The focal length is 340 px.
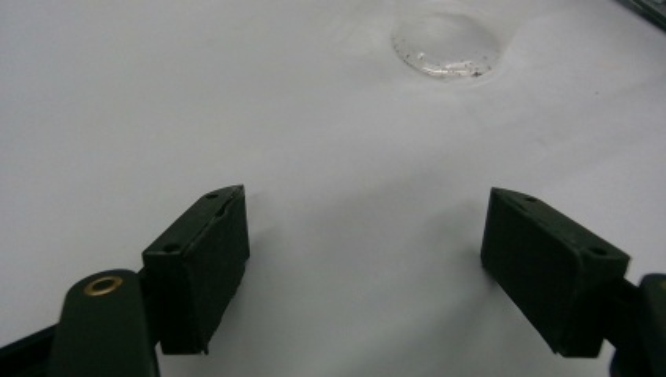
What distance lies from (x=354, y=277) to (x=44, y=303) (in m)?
0.088

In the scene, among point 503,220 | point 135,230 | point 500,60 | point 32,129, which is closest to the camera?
point 503,220

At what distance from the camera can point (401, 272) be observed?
0.101 meters

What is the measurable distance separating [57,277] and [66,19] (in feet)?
0.429

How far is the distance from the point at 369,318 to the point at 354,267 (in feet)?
0.049

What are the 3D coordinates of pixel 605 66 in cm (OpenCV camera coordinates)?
(11.8, -5.3, 14.7)

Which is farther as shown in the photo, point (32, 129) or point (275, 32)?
point (275, 32)

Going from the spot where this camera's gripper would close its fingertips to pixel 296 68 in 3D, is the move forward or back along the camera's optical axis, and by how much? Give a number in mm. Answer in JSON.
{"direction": "forward", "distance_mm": 31}

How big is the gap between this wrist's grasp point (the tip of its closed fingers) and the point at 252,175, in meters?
0.040

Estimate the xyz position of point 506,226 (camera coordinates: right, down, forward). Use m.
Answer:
(0.041, 0.009, 0.081)

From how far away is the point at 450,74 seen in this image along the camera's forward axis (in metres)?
0.143

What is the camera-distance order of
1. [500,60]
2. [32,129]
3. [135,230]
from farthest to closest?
[500,60]
[32,129]
[135,230]

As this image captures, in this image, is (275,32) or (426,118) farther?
(275,32)

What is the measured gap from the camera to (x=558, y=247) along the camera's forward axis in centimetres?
6.5

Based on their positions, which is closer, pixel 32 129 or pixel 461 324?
pixel 461 324

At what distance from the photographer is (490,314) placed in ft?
0.313

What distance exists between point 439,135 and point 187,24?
0.126m

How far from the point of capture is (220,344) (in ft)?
0.299

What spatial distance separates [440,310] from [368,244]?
0.028 meters

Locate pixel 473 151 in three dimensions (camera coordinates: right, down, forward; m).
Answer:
(0.051, -0.014, 0.124)

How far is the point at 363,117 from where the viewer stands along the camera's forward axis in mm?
132

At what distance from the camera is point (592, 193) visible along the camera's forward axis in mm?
115

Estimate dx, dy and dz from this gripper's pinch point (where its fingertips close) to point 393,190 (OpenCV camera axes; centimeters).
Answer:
(1.1, -0.7, 0.2)

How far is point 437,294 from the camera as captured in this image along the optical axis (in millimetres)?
98

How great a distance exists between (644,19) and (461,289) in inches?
6.69

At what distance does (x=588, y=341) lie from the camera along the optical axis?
63mm

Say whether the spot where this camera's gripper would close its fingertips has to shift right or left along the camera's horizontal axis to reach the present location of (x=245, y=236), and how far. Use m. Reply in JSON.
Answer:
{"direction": "left", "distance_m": 0.033}
